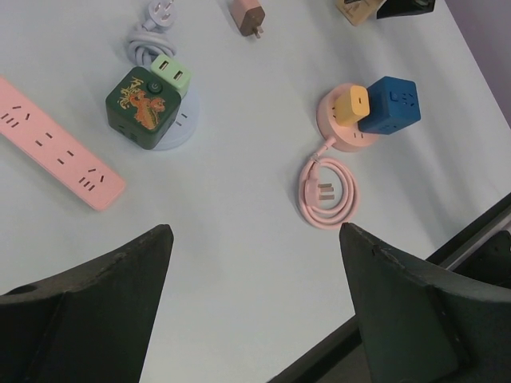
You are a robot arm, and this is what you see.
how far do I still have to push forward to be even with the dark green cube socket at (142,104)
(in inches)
That'd be 7.1 inches.
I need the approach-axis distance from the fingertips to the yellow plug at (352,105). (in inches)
Approximately 10.8 inches.
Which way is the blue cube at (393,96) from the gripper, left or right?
Right, I think.
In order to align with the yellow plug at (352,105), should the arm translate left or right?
Looks like right.
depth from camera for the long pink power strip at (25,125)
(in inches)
Looks like 12.7 inches.
